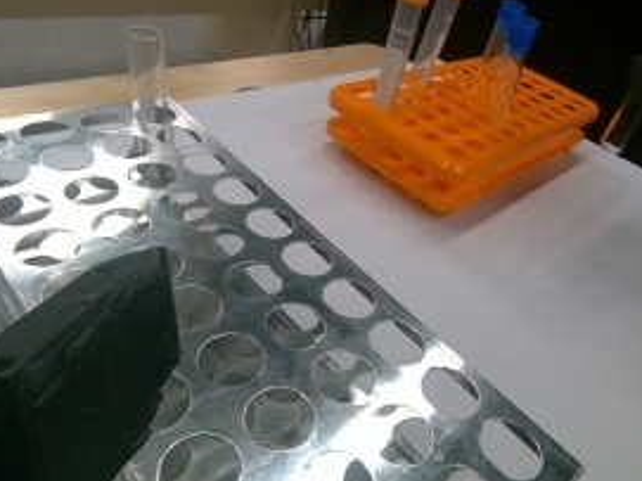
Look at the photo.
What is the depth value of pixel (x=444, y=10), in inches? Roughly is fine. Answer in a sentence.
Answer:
Along the camera's viewing axis, pixel (x=444, y=10) is 15 inches out.
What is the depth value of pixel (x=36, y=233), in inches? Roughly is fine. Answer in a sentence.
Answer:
Along the camera's viewing axis, pixel (x=36, y=233) is 7 inches out.
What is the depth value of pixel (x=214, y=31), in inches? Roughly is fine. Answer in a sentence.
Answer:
Along the camera's viewing axis, pixel (x=214, y=31) is 87 inches out.
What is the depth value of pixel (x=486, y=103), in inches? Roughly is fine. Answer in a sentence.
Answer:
Along the camera's viewing axis, pixel (x=486, y=103) is 16 inches out.
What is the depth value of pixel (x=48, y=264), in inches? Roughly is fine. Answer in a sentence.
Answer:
Along the camera's viewing axis, pixel (x=48, y=264) is 7 inches out.
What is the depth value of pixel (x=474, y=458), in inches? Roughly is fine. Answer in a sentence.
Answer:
Along the camera's viewing axis, pixel (x=474, y=458) is 5 inches out.
